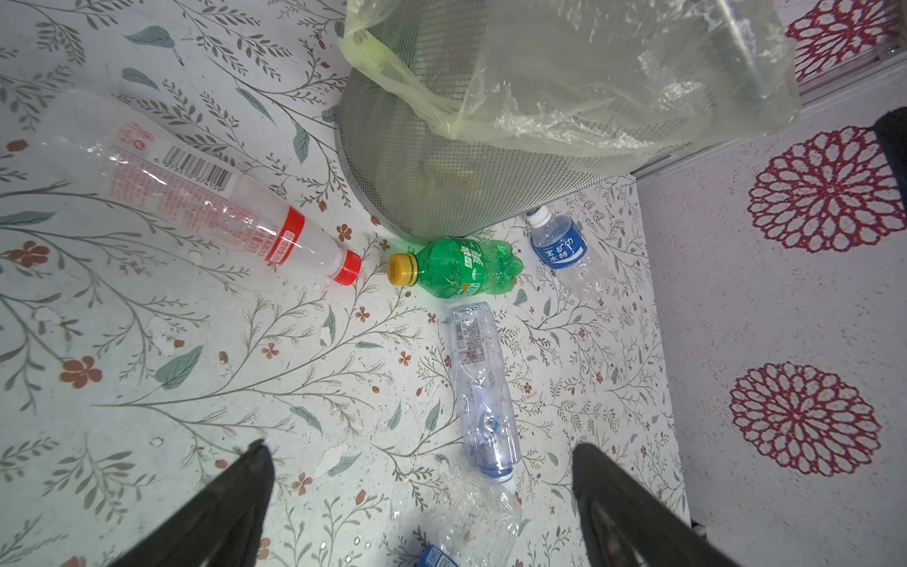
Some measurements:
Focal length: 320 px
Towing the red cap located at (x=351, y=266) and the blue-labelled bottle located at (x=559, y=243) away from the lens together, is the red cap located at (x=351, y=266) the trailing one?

Yes.

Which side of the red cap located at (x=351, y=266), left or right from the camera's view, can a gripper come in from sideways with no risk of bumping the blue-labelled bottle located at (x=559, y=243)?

Left.

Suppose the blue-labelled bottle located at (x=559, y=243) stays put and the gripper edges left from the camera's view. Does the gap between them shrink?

No.

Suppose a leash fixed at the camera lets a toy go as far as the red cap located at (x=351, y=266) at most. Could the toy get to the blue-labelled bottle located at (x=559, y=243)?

No.

